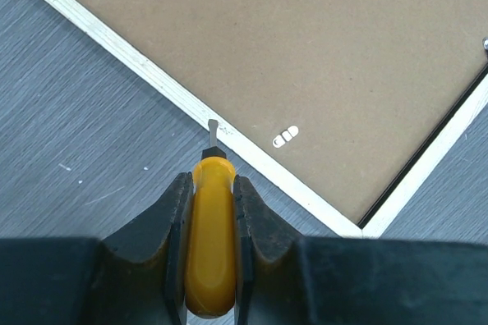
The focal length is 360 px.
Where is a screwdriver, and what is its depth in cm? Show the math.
Pixel: (213, 226)
Opposite edges: (191, 218), (233, 218)
Span in the image = 233 - 191 = 42 px
Actual span ≈ 1.1 cm
Depth = focal length * actual span / span in the image = 360 * 1.1 / 42 = 9.4 cm
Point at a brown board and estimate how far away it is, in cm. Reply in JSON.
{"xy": [317, 34], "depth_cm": 28.8}
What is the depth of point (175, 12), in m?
0.283
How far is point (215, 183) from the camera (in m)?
0.122
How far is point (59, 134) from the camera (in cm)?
29.4
